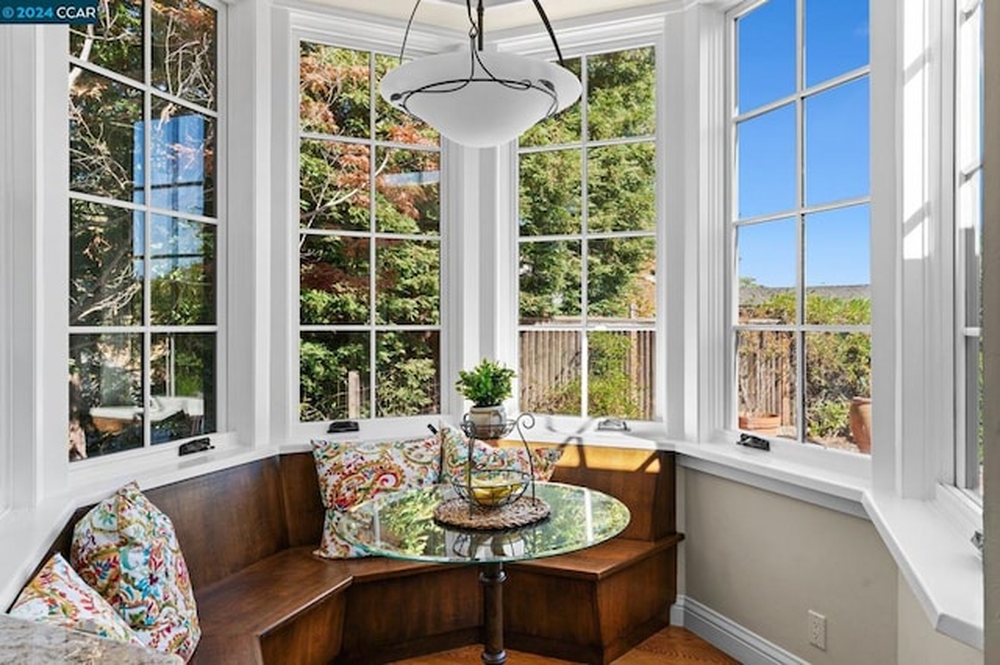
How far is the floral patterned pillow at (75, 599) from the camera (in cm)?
151.4
